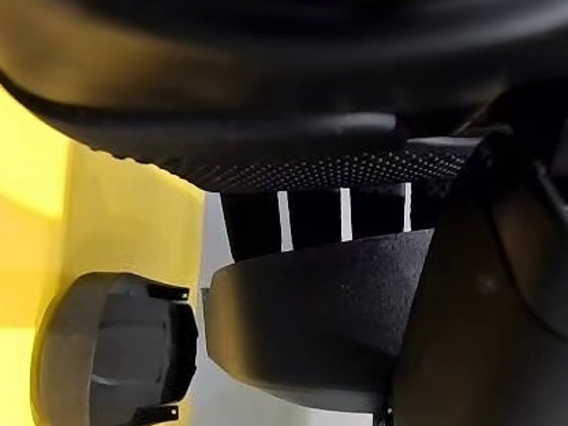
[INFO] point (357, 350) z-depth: 0.113 m
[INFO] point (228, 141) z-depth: 0.068 m
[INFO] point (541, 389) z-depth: 0.067 m
